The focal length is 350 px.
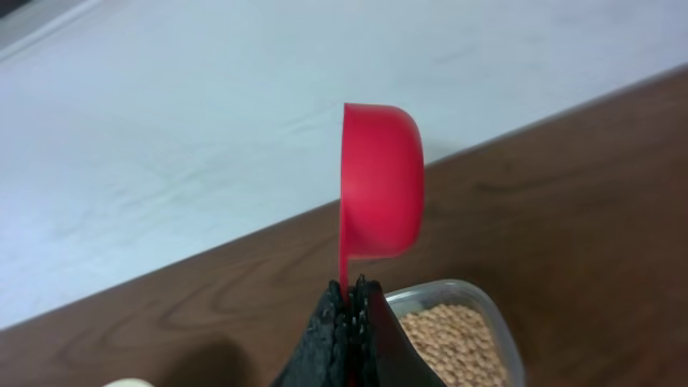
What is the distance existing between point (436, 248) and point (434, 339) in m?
0.134

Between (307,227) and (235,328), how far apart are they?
17.2 cm

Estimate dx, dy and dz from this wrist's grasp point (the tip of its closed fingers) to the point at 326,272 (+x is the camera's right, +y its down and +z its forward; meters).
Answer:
(-0.019, 0.074, 0.374)

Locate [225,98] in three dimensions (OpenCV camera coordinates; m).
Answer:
(-0.136, -0.110, 0.410)

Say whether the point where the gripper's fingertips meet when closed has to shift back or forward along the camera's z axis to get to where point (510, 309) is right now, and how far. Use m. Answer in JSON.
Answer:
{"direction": "forward", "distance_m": 0.260}

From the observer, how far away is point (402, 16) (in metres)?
0.374

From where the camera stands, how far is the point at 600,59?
444 mm

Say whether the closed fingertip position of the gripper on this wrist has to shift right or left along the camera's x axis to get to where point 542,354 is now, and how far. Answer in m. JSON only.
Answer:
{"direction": "right", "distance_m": 0.187}

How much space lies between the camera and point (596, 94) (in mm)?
480

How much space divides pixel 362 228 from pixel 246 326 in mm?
425

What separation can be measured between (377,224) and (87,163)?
486 millimetres

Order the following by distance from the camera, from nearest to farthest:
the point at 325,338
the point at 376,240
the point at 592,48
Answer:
the point at 325,338 < the point at 376,240 < the point at 592,48

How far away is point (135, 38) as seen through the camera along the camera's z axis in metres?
0.354

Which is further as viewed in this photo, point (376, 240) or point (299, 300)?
point (299, 300)

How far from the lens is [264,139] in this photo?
455mm

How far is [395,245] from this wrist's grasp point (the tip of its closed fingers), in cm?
2.5

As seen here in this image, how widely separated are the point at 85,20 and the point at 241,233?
1.123 ft

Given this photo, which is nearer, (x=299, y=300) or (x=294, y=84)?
(x=294, y=84)

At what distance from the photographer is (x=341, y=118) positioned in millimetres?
448

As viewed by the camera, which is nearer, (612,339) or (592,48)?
(612,339)

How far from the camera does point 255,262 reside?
0.527 m

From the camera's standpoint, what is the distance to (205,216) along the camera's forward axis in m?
0.534

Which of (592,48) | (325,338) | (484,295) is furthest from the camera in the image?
(592,48)

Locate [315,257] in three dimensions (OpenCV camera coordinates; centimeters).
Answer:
(-3.5, 9.3, 49.2)

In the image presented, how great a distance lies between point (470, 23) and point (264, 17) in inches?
8.89

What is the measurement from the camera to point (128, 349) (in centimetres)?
50.9

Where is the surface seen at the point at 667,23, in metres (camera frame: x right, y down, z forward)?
(0.398, -0.205, 0.423)
